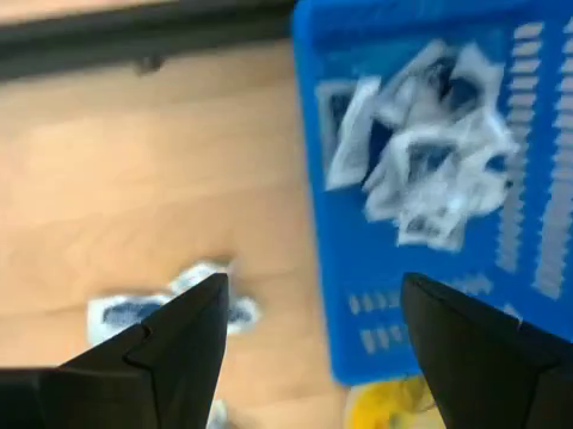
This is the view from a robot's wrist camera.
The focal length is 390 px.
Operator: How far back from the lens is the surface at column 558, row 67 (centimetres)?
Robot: 15.3 cm
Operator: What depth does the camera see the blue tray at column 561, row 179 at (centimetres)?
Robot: 16.2 cm
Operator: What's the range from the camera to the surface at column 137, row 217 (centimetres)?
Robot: 18.8 cm
